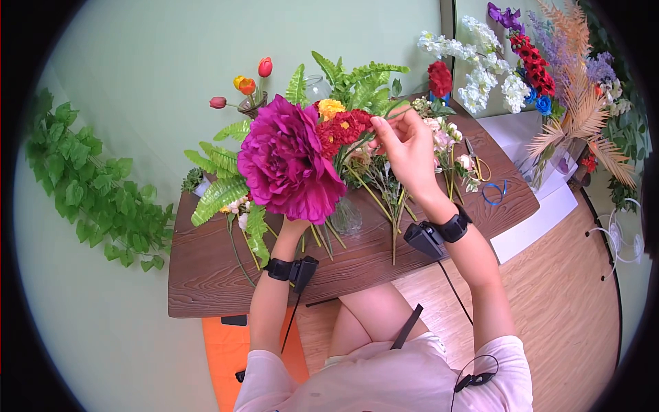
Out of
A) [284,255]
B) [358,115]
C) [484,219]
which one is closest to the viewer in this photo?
[358,115]

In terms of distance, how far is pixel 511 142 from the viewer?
0.69 m

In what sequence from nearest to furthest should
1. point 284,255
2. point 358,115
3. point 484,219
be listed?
point 358,115
point 284,255
point 484,219

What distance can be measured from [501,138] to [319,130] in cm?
95.7

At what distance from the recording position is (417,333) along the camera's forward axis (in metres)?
0.46

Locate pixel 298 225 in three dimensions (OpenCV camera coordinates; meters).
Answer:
(-0.064, 0.032, 0.349)

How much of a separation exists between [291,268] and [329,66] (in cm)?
34.4

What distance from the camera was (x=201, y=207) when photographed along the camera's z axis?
250 millimetres

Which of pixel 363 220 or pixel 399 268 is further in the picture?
pixel 363 220

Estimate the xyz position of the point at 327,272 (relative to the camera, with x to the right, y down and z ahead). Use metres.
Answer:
(-0.019, 0.145, 0.449)

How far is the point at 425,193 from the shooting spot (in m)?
0.24

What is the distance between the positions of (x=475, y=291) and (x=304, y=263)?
302mm

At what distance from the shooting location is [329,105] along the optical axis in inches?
10.17

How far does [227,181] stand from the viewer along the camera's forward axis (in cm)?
26.7

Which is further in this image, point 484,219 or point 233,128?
point 484,219

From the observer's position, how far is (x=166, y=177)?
0.79m

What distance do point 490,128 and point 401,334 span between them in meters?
0.91

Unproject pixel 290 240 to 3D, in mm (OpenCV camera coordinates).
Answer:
(-77, 57, 345)

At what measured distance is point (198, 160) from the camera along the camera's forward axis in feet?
0.68

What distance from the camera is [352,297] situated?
1.802ft

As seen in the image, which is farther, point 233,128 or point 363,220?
point 363,220

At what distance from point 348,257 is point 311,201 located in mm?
231

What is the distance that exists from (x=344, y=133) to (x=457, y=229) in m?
0.20
